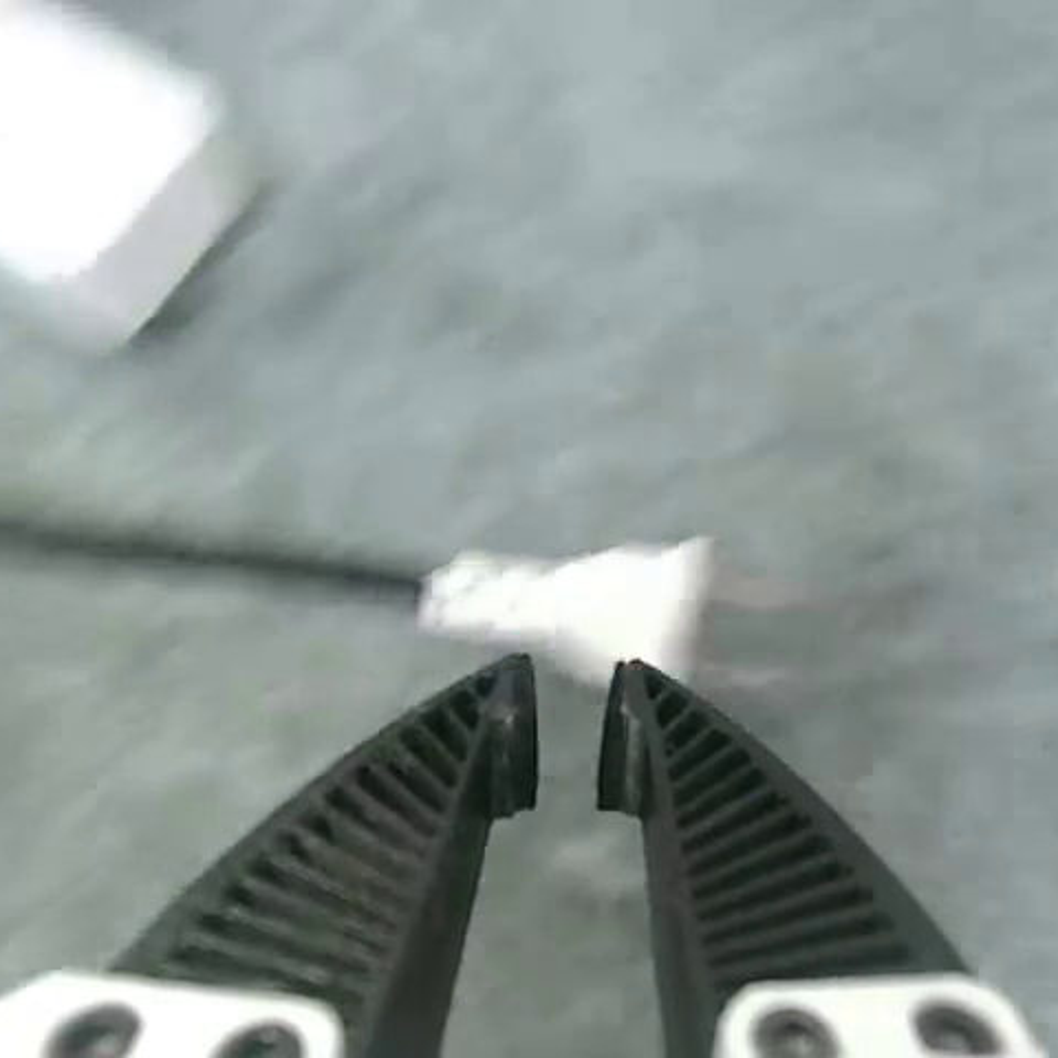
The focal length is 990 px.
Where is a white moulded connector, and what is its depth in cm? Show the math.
Location: (622, 605)
Endpoints: (422, 627), (701, 609)
Span in pixels = sqrt((701 - 422)^2 + (627 - 609)^2) = 280 px
Physical span: about 4.5 cm
Distance = focal length * physical span / span in pixels = 990 * 4.5 / 280 = 15.9 cm
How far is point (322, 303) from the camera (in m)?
0.157
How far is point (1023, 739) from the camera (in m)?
0.171
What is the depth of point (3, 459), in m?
0.142
